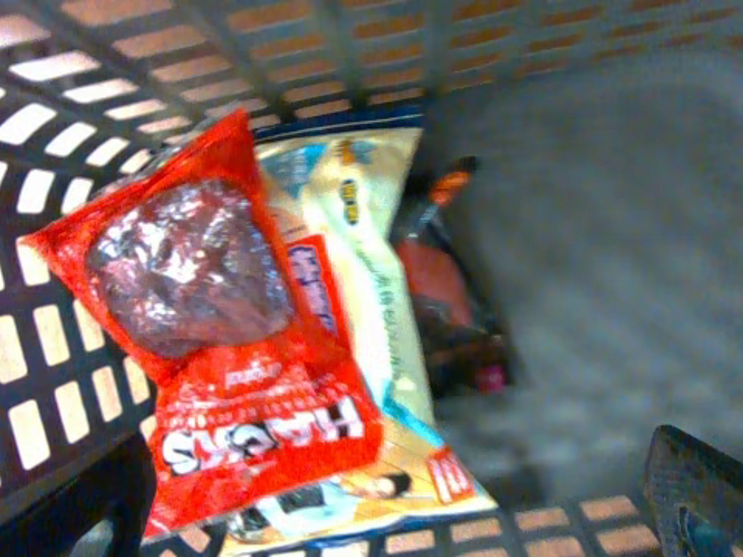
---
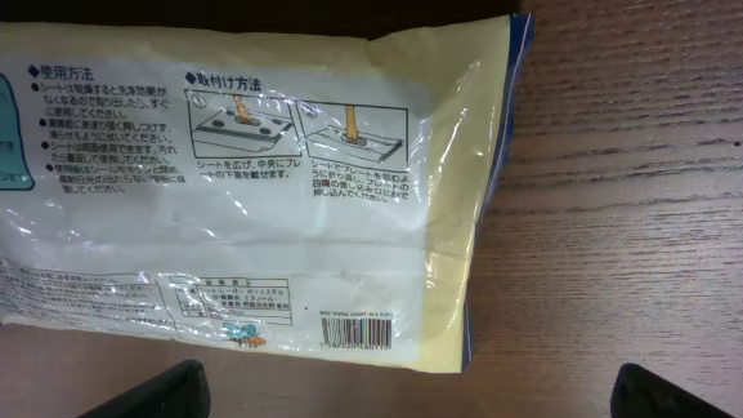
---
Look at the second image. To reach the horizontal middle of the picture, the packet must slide right.
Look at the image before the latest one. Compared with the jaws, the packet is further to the left in the image.
